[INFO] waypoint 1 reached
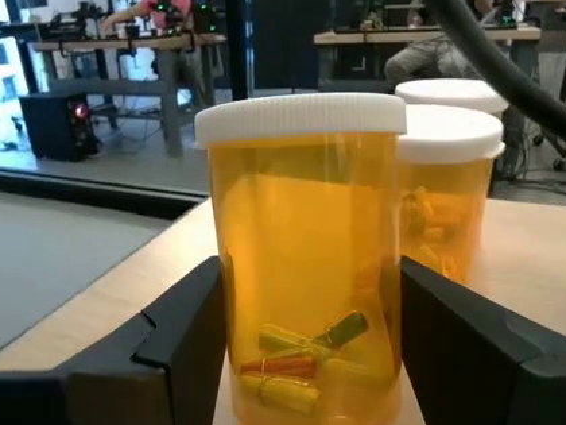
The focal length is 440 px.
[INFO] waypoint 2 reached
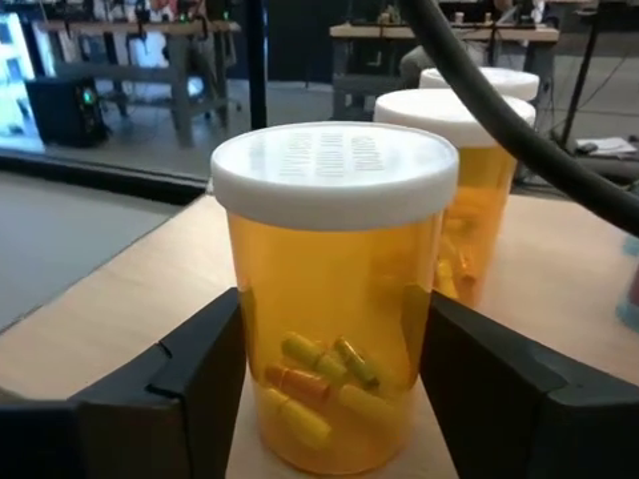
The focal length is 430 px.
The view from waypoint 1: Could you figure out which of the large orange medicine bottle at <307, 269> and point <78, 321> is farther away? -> point <78, 321>
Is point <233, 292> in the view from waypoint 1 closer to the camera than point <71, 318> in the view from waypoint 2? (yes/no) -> yes
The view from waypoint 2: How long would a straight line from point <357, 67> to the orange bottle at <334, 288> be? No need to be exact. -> approx. 111 inches
